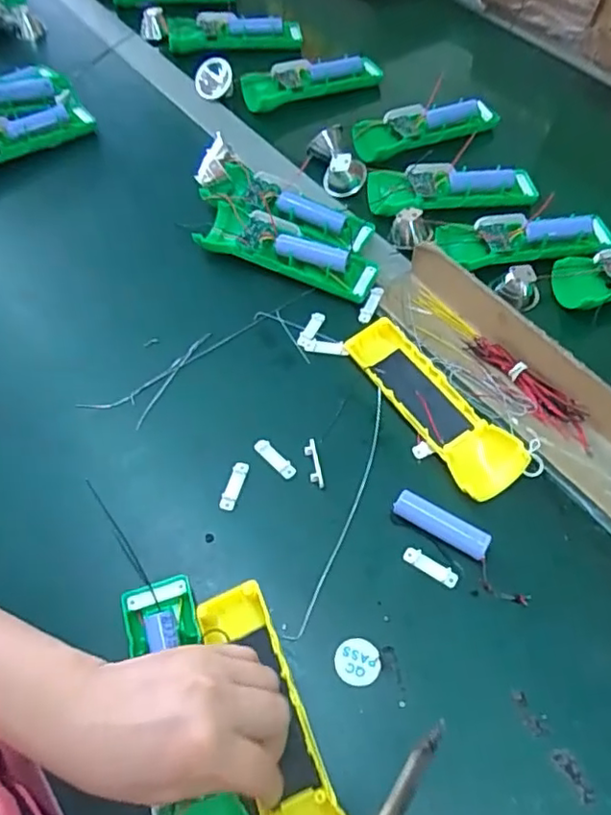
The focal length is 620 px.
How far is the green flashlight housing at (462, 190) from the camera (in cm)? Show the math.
Edge pixels: (366, 194), (533, 181)
Physical span ≈ 16.4 cm
Span in the image = √((533 − 366)² + (194 − 181)²) = 168 px
Depth = focal length × physical span ÷ span in the image = 620 × 16.4 ÷ 168 = 60.5 cm
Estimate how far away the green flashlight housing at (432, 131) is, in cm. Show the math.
Edge pixels: (352, 146), (488, 106)
Physical span ≈ 15.1 cm
Span in the image = √((488 − 352)² + (146 − 106)²) = 142 px
Depth = focal length × physical span ÷ span in the image = 620 × 15.1 ÷ 142 = 65.9 cm
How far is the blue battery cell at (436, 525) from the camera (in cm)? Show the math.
Edge pixels: (395, 500), (488, 550)
Physical span ≈ 7.1 cm
Span in the image = √((488 − 395)² + (550 − 500)²) = 106 px
Depth = focal length × physical span ÷ span in the image = 620 × 7.1 ÷ 106 = 41.5 cm
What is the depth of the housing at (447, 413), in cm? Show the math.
Edge pixels: (356, 333), (510, 486)
Physical span ≈ 16.3 cm
Span in the image = √((510 − 356)² + (486 − 333)²) = 217 px
Depth = focal length × physical span ÷ span in the image = 620 × 16.3 ÷ 217 = 46.6 cm
